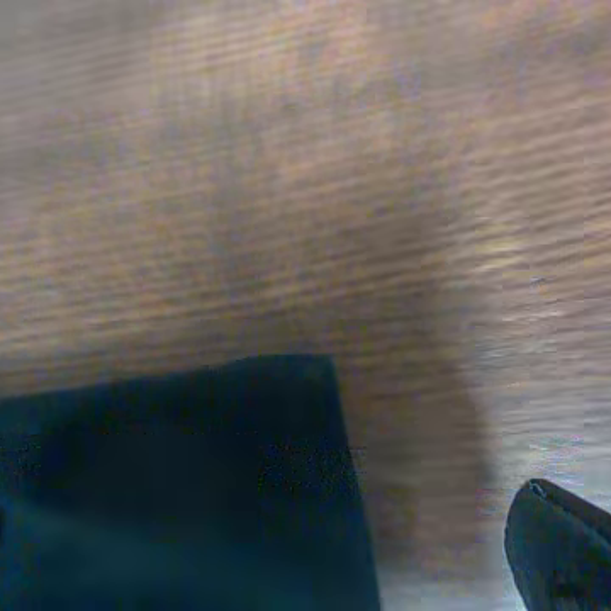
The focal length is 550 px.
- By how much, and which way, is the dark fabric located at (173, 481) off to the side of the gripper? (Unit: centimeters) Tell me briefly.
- Estimate: 1.6 cm left.
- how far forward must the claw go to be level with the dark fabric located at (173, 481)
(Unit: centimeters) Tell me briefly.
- It's 1.6 cm.
